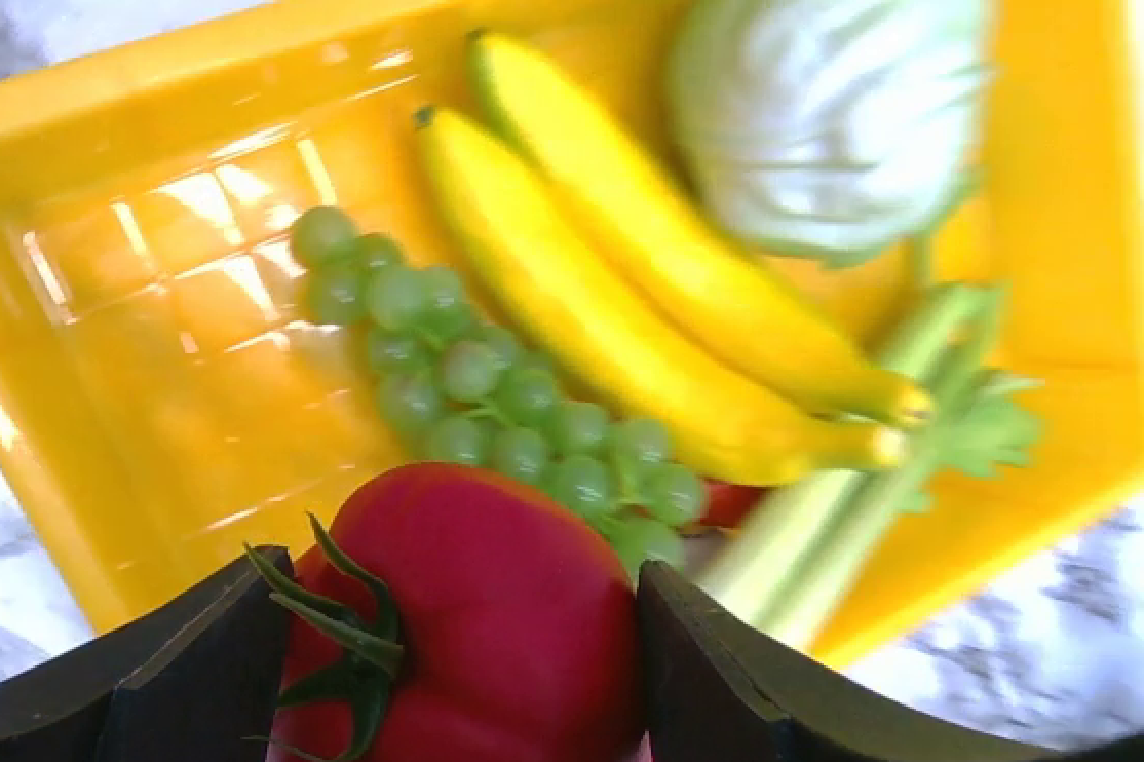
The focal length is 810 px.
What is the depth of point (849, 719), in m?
0.076
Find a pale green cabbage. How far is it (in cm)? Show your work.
Pixel: (826, 93)
Edge pixels: (670, 119), (978, 119)
Apparent size = 978 - 670 = 308 px
Physical size ≈ 8.3 cm
Distance from the camera = focal length · physical size / apparent size = 810 · 8.3 / 308 = 21.8 cm
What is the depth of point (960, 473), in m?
0.330
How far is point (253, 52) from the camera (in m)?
0.184
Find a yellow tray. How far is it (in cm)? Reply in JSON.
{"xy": [72, 222], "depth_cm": 23.2}
